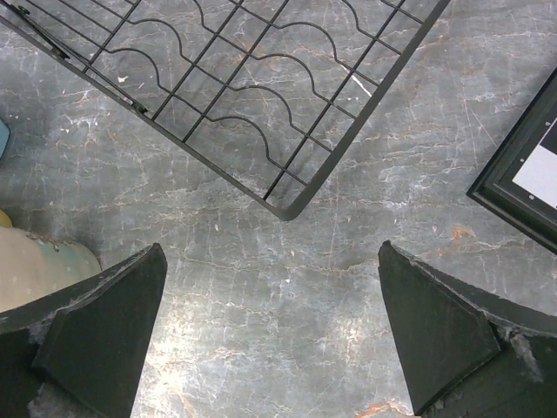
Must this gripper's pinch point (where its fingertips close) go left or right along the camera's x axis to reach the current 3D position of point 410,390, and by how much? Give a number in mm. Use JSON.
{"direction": "right", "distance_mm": 44}

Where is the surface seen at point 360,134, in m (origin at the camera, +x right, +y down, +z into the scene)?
(0.075, -0.068, 0.342)

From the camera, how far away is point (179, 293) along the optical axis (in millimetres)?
336

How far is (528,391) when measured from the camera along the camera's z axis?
0.063 m

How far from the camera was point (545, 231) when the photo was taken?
29.0cm

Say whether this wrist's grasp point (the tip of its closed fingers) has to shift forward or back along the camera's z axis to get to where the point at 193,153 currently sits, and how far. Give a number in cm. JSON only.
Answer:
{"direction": "forward", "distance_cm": 14.7}

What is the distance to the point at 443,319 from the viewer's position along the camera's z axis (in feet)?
0.303

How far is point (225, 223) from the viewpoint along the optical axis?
342 millimetres

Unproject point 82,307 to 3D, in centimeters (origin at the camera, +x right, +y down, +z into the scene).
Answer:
(-4.5, 2.3, 8.5)

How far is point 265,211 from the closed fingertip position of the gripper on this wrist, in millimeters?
191

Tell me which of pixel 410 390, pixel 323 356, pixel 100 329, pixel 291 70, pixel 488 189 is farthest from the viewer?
pixel 291 70

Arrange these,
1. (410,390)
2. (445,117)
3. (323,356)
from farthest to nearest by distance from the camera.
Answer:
1. (445,117)
2. (323,356)
3. (410,390)

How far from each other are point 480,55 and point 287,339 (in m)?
0.308

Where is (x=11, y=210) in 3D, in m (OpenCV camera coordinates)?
(-0.264, 0.001, 0.367)

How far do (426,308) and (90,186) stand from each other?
0.345 m

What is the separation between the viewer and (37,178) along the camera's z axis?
14.54 inches

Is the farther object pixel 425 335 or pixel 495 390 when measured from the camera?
pixel 425 335

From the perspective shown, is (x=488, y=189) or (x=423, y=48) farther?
(x=423, y=48)

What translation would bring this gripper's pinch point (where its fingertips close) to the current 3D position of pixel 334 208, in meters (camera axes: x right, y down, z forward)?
(0.053, -0.018, 0.184)

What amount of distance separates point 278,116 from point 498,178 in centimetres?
19.0

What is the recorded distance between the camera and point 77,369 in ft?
0.271

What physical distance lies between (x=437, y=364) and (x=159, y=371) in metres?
0.290

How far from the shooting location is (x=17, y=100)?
38.6cm

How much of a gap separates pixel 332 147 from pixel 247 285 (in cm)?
14.4

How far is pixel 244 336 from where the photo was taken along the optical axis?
0.324 metres

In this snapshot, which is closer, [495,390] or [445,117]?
[495,390]

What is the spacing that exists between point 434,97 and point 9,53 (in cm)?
43.8
